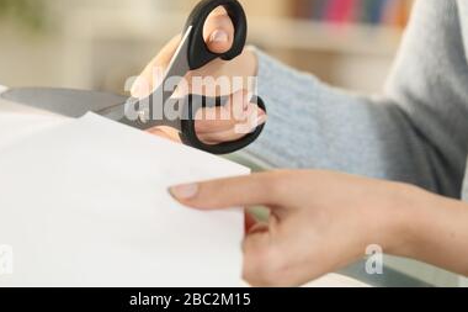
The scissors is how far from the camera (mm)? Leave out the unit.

1090

